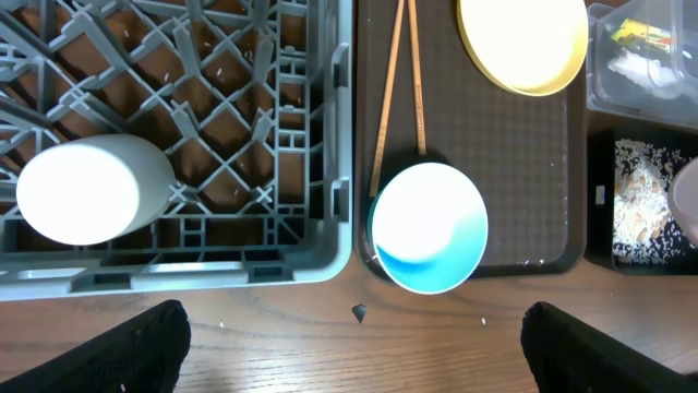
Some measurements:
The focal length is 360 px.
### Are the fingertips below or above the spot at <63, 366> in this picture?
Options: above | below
above

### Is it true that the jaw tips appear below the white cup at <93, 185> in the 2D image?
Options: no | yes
yes

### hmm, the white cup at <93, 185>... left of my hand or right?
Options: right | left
left

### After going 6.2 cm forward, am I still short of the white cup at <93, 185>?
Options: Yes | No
Yes

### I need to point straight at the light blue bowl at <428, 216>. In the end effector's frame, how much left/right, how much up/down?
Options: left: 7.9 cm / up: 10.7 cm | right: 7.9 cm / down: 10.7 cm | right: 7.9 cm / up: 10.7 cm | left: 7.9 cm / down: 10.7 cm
right: 7.9 cm / down: 10.7 cm

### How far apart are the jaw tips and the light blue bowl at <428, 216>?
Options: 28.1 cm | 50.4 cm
28.1 cm

